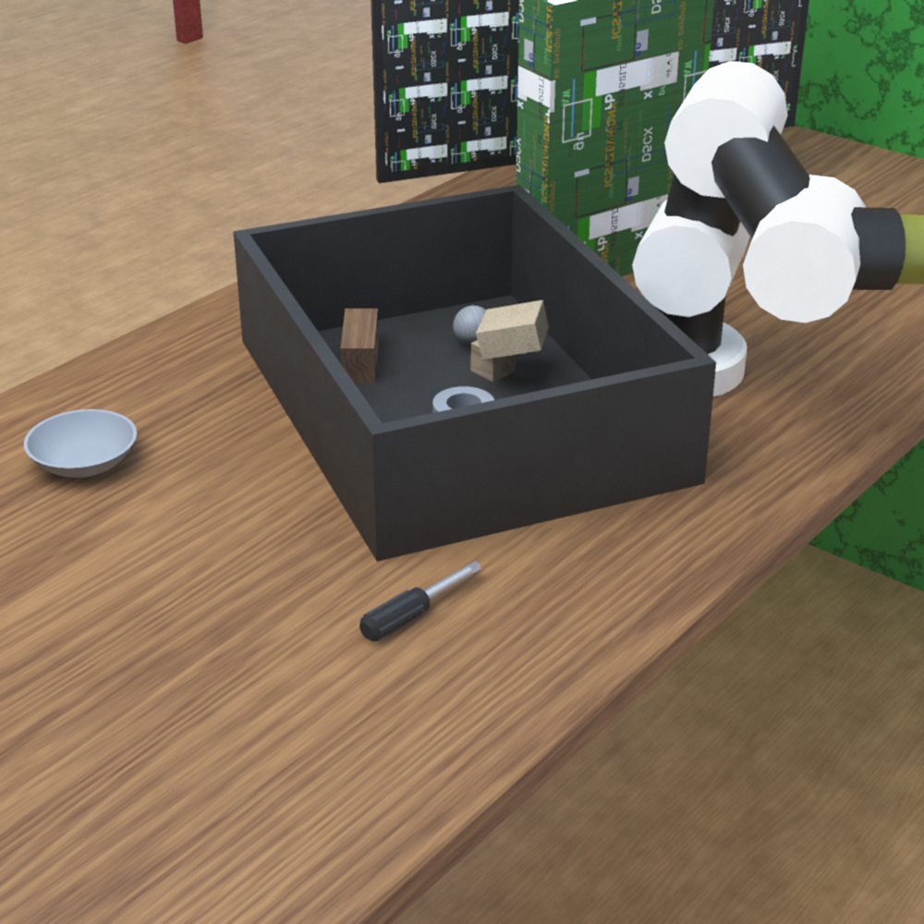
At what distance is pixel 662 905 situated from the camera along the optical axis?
1797mm

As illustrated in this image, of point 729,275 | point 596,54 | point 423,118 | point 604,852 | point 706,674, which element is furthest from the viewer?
point 706,674

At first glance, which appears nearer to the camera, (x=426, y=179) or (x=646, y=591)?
(x=646, y=591)

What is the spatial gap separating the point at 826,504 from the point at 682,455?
5.13 inches

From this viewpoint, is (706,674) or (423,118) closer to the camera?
(423,118)

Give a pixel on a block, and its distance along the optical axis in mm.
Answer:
(360, 345), 1508 mm

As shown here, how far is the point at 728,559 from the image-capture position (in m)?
1.290

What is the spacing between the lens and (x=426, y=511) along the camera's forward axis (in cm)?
128.0

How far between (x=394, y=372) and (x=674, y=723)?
74.3 centimetres

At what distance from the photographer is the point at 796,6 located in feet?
5.922

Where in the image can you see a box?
(512, 330)

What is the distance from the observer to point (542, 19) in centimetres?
152.5

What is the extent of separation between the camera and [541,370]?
154.4 cm

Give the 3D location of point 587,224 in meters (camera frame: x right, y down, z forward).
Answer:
(0.130, -0.246, 1.658)

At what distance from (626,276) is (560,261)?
0.654ft

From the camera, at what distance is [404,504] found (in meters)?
1.269

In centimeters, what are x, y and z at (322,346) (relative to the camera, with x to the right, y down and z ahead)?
(-11.7, -9.7, 134.1)

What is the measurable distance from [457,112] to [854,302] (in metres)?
0.469

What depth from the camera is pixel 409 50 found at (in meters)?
1.676
